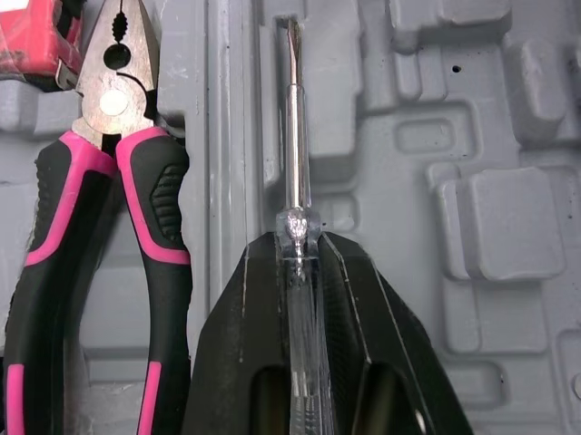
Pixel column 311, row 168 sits 4.3 inches from the camera.
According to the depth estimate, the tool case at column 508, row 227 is 3.7 inches from the camera.
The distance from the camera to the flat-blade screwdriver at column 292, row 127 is 4.2 inches.
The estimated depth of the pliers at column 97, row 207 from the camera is 4.7 inches.
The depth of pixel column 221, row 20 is 4.6 inches.
